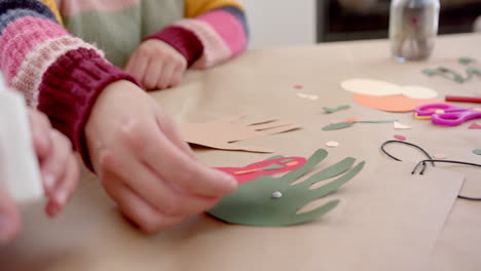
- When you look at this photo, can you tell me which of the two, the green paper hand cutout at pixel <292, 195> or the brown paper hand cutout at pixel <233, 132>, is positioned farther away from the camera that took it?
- the brown paper hand cutout
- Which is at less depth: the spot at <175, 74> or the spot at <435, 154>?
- the spot at <435, 154>
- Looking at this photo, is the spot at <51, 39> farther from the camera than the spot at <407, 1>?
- no
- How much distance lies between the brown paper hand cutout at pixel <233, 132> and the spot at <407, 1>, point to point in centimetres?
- approx. 39.7 cm
